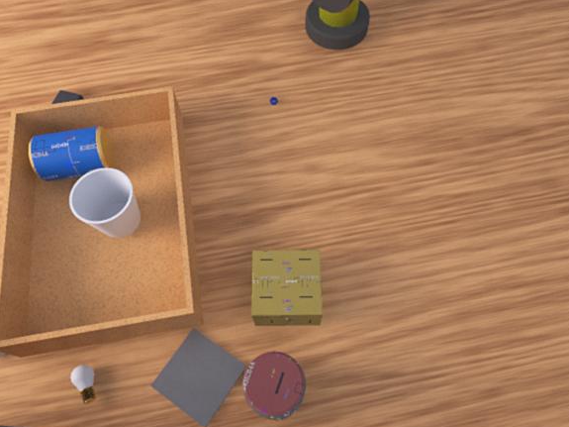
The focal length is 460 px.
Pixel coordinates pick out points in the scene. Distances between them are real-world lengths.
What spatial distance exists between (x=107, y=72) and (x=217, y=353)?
1.864 feet

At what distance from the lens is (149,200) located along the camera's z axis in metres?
0.746

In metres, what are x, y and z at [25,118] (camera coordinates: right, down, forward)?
(-0.424, -0.155, 0.750)

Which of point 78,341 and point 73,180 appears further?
point 73,180

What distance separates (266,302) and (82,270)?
299 mm

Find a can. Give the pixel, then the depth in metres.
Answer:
(70, 153), 0.707 metres

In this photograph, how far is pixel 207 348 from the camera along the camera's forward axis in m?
0.641

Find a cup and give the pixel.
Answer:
(106, 202)

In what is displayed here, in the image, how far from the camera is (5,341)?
580mm

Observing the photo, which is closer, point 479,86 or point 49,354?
point 49,354

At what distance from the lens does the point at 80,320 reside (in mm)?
663

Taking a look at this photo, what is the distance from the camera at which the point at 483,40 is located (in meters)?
0.889

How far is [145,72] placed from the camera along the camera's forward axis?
2.844ft

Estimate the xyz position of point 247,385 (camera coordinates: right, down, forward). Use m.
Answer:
(-0.041, 0.194, 0.513)

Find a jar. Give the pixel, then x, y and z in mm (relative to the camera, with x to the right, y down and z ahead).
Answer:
[274, 385], at (-11, 194, 512)

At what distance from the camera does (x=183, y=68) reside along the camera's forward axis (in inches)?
34.23

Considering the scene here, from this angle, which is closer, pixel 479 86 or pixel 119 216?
pixel 119 216

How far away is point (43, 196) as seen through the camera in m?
0.752

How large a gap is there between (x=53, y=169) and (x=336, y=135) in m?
0.464

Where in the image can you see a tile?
(199, 376)

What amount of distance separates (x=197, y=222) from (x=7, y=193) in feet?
0.912
